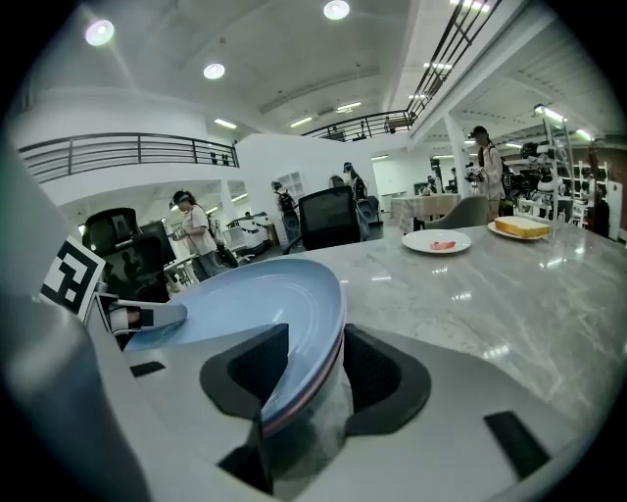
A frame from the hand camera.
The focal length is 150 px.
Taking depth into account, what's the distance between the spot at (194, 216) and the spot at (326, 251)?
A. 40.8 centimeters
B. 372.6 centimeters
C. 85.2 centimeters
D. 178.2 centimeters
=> D. 178.2 centimeters
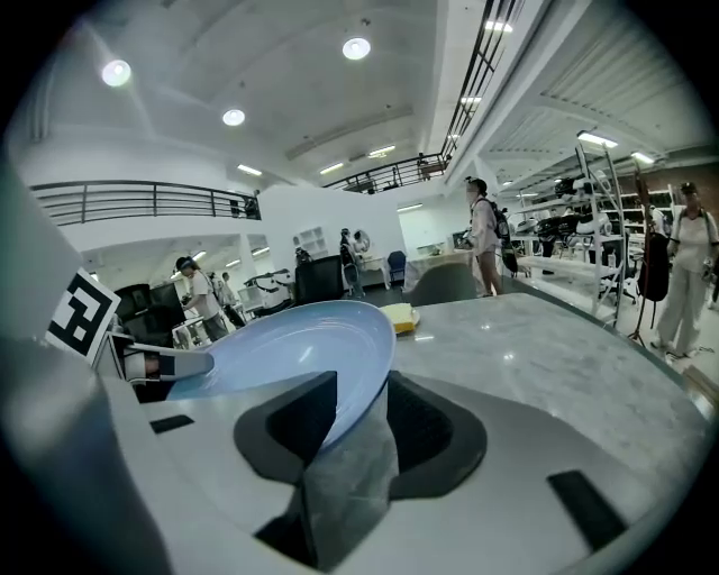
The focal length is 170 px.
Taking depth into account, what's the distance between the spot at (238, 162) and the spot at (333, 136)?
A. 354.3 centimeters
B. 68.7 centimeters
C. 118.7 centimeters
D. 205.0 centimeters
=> A. 354.3 centimeters
